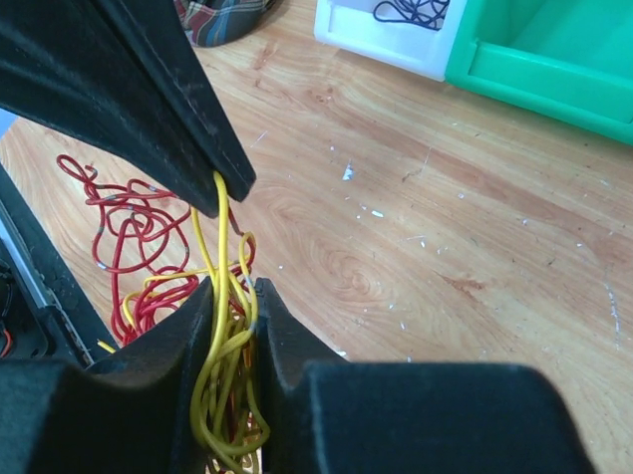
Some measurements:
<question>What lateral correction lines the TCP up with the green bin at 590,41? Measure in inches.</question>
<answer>8.8 in right</answer>
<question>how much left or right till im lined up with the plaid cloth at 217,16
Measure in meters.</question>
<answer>0.036 m left</answer>
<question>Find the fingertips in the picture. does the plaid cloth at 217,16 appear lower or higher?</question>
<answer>higher</answer>
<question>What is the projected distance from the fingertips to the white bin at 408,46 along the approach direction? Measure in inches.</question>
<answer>around 8.1 in</answer>
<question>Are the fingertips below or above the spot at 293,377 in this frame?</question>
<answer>above</answer>
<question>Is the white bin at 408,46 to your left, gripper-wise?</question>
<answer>no</answer>
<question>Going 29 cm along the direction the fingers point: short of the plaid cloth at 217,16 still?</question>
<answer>yes</answer>
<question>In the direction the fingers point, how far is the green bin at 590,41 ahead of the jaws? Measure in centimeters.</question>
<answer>around 19.3 cm</answer>
